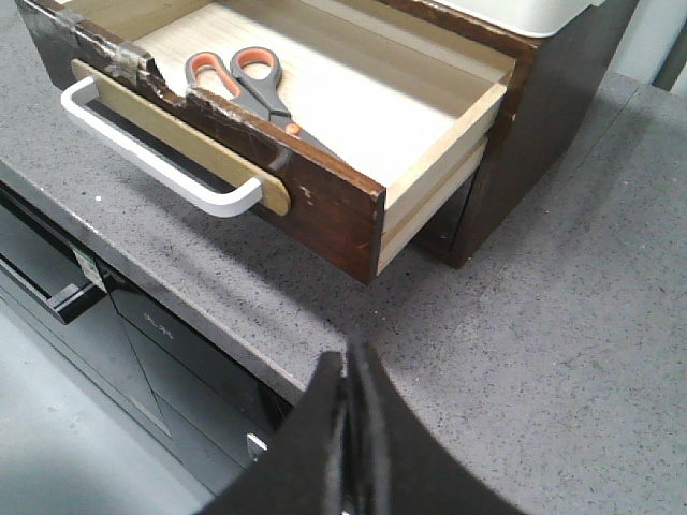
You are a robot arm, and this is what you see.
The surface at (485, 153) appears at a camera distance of 37.2 cm.
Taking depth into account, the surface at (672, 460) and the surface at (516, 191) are 24.0 cm apart.
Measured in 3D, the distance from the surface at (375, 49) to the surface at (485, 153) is 16.4 cm.
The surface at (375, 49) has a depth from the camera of 47.1 cm.
